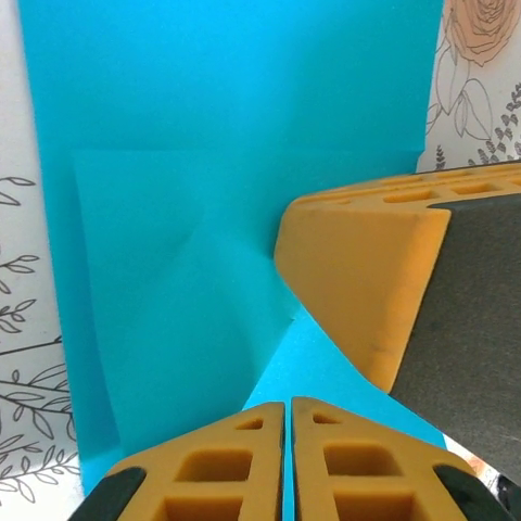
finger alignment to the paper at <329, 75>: Right by 1 cm, up by 7 cm
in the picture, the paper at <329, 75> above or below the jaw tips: Above
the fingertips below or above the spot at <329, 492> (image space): Above
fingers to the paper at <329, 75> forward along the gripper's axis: 3 cm
